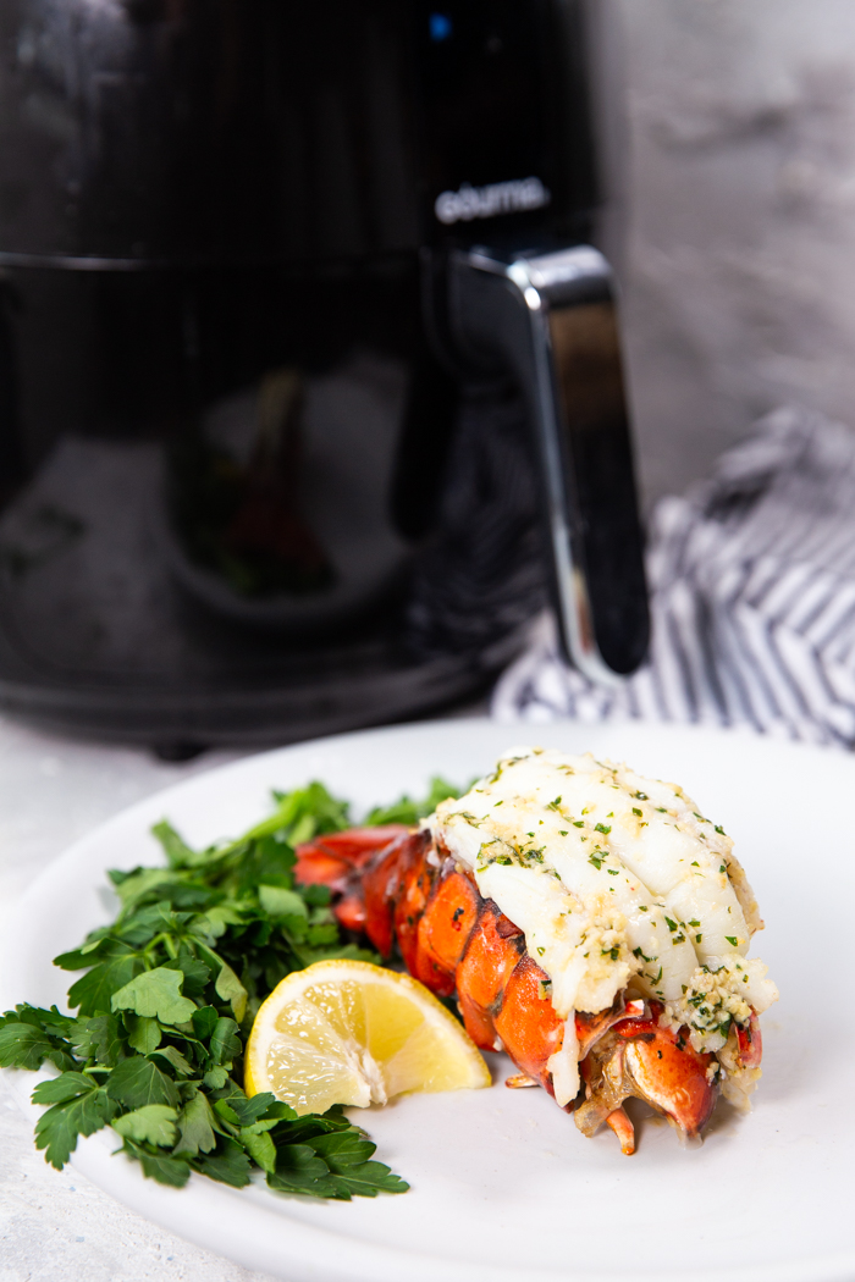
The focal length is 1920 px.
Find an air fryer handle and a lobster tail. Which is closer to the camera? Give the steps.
Air fryer handle: pixel (568, 434), depth ≈ 58.2 cm
Lobster tail: pixel (507, 979), depth ≈ 48.0 cm
Depths: 48.0 < 58.2
Answer: lobster tail
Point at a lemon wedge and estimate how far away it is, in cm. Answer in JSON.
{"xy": [357, 1040], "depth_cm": 48.4}
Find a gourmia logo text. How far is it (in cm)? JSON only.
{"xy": [490, 200], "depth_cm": 60.9}
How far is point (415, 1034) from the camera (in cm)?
48.8
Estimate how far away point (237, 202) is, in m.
0.567
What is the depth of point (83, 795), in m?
0.671
